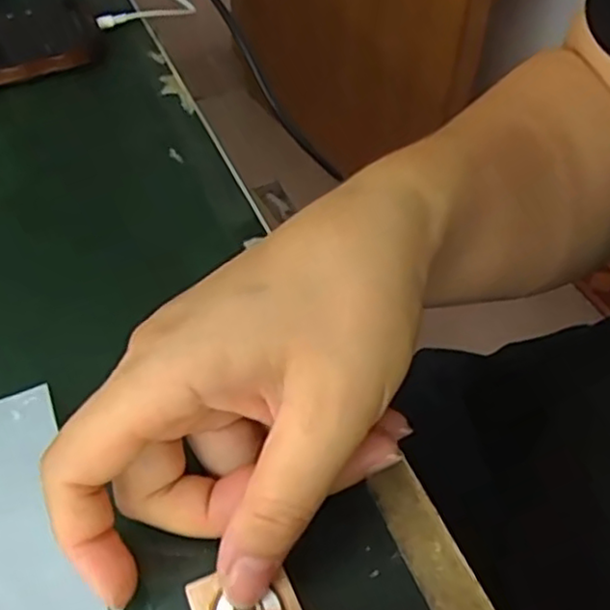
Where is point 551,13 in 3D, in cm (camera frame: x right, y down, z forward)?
(36.3, -43.1, 109.6)

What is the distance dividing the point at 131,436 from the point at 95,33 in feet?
1.047

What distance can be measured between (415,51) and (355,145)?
186mm

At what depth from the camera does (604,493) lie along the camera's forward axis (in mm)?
259

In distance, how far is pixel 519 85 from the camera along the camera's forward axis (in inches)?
12.43

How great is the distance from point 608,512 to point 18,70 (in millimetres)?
364

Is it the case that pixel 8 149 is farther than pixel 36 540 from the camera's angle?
Yes

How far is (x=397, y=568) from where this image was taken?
0.208 meters

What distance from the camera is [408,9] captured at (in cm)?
115.3

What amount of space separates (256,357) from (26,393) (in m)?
0.114

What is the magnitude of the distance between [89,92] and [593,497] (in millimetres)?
322

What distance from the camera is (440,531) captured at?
0.709 feet

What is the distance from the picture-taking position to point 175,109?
379mm

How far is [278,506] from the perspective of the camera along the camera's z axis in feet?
0.595

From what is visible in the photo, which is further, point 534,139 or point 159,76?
point 159,76

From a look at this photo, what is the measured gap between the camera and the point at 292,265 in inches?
7.41

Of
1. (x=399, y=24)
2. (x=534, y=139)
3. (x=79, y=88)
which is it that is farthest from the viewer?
(x=399, y=24)

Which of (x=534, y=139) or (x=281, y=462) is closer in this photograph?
(x=281, y=462)

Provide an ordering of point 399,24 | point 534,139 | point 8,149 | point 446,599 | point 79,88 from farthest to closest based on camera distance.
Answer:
point 399,24 > point 79,88 > point 8,149 > point 534,139 > point 446,599

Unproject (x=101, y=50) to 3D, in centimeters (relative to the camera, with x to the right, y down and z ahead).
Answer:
(-12.1, -15.1, 41.0)

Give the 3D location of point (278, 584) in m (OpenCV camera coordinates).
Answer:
(-0.008, 0.081, 0.197)

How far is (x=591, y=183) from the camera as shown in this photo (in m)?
0.293

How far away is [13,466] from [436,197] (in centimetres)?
16.3
